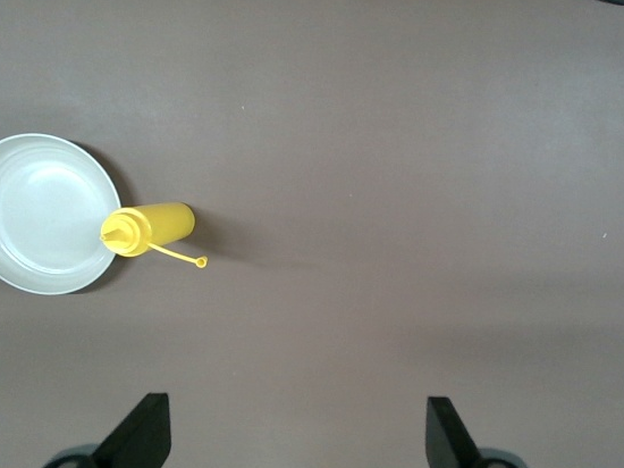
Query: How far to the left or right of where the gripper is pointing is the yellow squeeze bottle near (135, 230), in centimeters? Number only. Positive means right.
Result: -17.0
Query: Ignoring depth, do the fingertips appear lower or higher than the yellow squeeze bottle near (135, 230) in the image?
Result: lower
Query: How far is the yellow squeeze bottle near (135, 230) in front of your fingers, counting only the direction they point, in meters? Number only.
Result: 0.256
